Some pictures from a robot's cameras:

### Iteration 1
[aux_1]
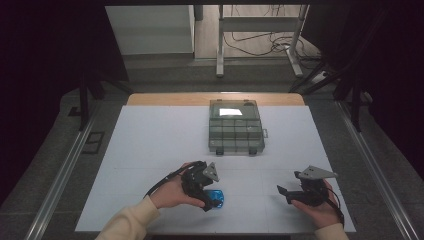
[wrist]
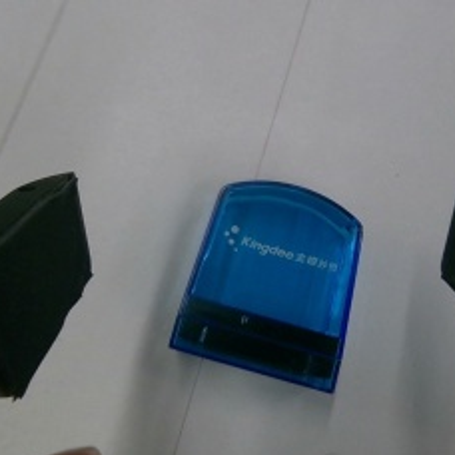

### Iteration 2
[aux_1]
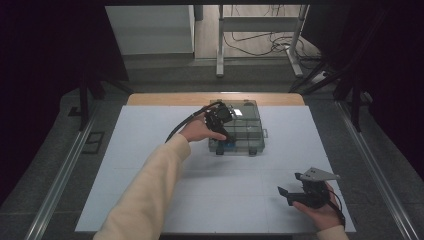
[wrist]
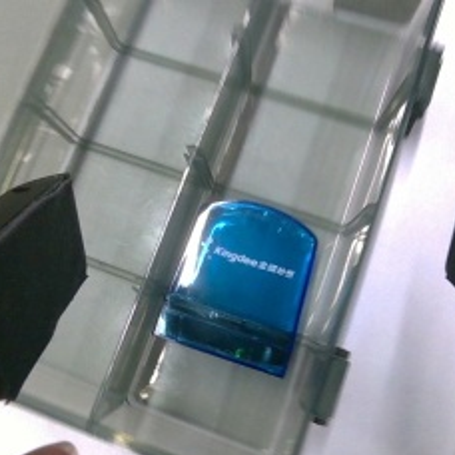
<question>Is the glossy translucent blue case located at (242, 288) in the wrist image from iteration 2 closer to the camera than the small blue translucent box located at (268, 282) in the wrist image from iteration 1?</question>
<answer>No</answer>
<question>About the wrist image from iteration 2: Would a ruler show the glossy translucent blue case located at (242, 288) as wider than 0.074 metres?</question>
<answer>No</answer>
